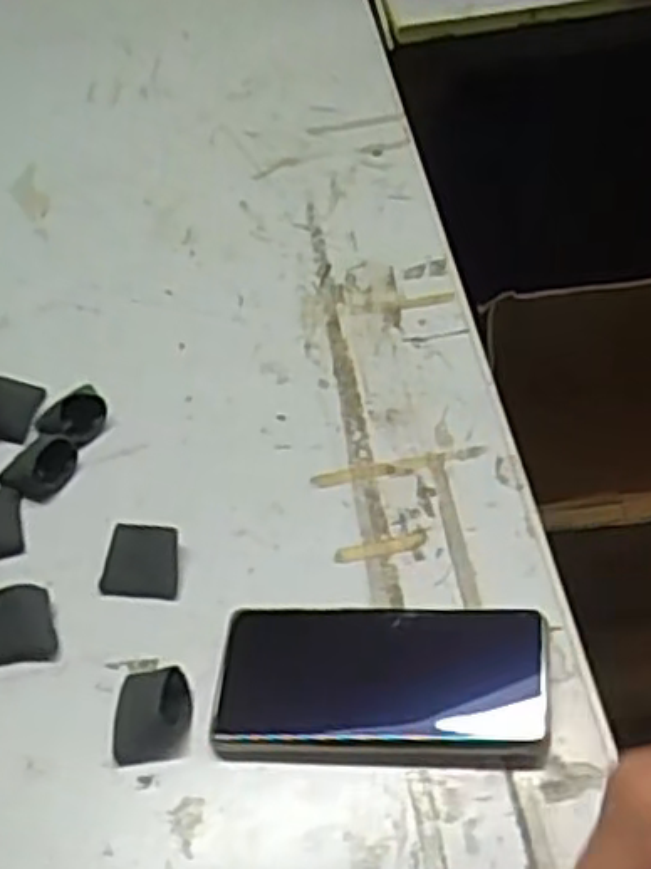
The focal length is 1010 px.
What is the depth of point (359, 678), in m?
0.49
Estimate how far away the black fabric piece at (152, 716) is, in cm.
49.1
